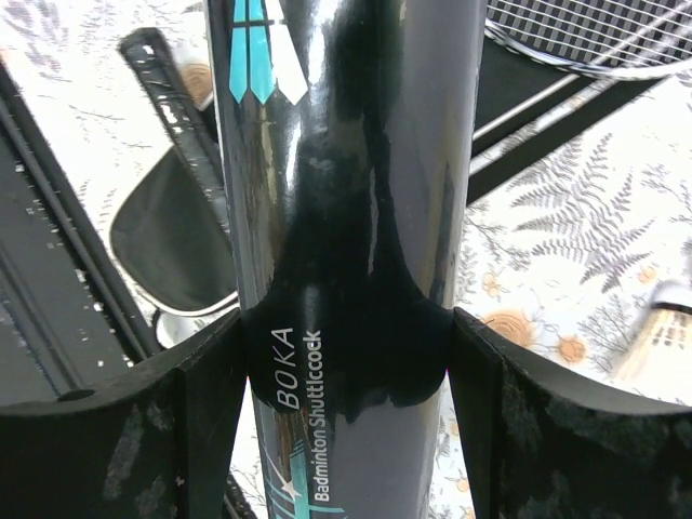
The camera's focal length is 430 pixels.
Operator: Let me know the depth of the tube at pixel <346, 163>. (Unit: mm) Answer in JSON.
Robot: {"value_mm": 87}
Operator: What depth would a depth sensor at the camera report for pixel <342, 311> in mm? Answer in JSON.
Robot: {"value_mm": 101}
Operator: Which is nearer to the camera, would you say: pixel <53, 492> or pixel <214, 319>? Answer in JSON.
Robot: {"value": "pixel <53, 492>"}
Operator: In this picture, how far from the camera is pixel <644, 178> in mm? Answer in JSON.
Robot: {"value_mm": 315}
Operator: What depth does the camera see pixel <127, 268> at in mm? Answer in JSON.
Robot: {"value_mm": 288}
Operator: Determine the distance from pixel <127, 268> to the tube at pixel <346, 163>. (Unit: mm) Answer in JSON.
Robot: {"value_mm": 252}
